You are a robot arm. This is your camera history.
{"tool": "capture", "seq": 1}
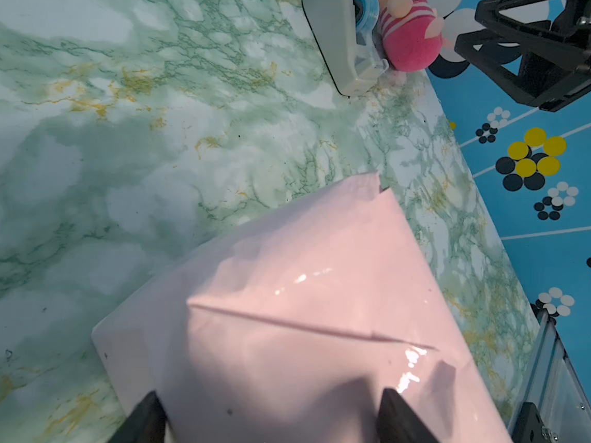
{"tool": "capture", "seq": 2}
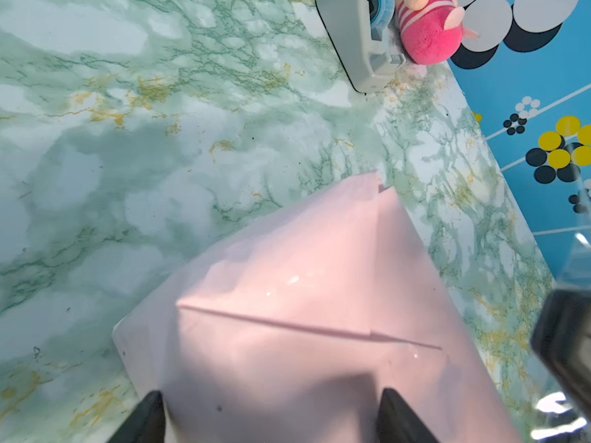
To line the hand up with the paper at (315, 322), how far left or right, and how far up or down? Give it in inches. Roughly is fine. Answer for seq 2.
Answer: right 1 in and up 1 in
